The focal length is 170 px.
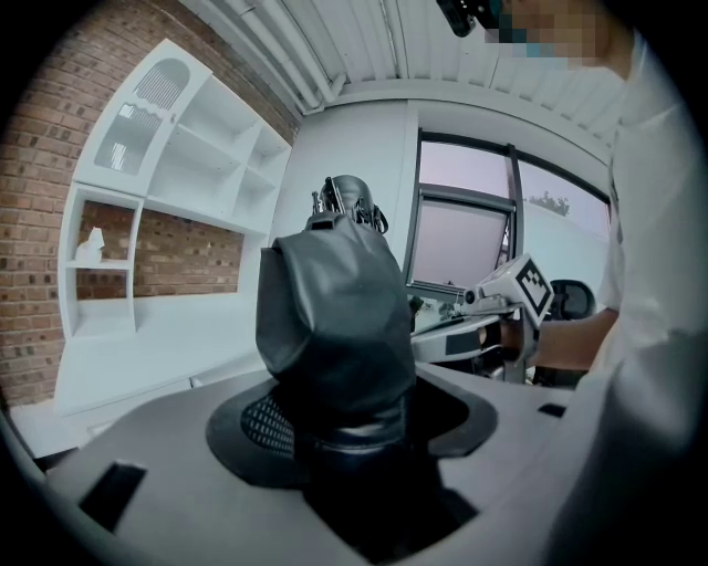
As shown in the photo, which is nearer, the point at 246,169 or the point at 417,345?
the point at 417,345

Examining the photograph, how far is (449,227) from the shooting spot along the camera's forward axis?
1314 mm

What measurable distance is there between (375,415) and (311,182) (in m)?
1.616

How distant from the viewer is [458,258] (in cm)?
129.3

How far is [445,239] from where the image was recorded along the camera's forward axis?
4.340 feet

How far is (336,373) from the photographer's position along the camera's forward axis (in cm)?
6.9

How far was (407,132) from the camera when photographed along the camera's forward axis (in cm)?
109.2

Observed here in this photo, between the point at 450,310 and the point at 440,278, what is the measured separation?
0.282 metres

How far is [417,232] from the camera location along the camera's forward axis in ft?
4.499

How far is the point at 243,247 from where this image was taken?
3.517ft

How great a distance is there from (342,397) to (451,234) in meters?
1.582

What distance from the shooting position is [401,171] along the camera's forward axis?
1115mm

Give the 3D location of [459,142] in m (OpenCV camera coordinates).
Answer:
(1.068, -1.427, 1.215)

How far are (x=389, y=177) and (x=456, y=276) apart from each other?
0.981 meters

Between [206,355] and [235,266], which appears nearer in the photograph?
[206,355]

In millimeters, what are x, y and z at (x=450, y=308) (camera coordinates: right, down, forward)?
(799, 218, 1256)

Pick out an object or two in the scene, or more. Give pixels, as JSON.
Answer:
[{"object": "umbrella", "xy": [332, 322]}]

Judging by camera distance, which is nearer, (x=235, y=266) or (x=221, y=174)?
(x=221, y=174)
